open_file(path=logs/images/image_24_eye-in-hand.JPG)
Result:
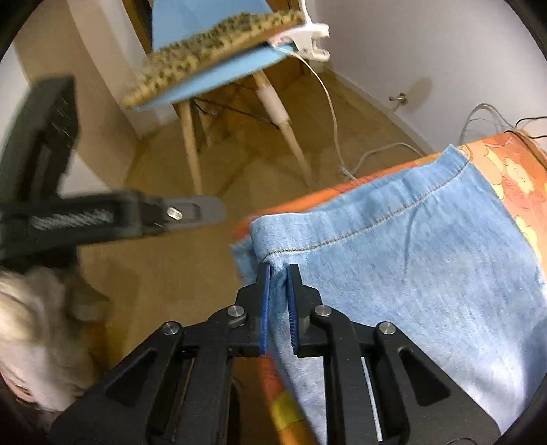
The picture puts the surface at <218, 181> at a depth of 28.8 inches.
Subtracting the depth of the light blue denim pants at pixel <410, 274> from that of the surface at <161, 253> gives 19.9 inches.
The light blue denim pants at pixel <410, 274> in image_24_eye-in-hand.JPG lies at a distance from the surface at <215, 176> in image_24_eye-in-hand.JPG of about 28.9 inches.
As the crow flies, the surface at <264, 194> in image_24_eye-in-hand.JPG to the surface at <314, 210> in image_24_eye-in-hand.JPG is 19.6 inches.
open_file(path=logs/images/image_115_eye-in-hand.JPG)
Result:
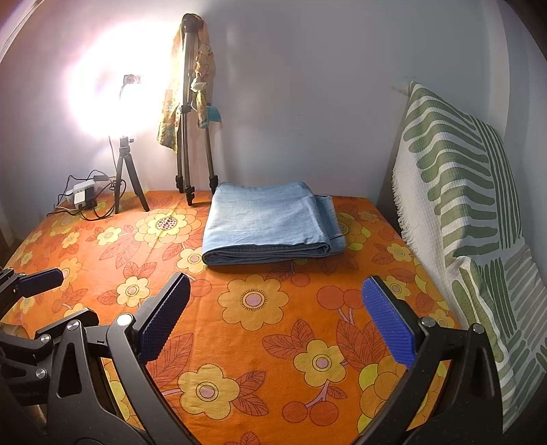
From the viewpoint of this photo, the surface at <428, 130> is 16.6 inches away.
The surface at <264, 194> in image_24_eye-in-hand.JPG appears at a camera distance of 25.8 inches.
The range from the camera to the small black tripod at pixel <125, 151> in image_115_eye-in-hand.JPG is 17.1 inches.
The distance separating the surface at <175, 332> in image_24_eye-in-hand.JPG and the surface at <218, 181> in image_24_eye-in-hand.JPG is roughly 28.0 inches.
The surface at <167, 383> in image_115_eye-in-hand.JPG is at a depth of 6.8 inches.
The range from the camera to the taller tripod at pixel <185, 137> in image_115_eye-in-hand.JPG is 17.8 inches.
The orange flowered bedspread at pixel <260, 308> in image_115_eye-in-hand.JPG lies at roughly 11.8 inches from the camera.
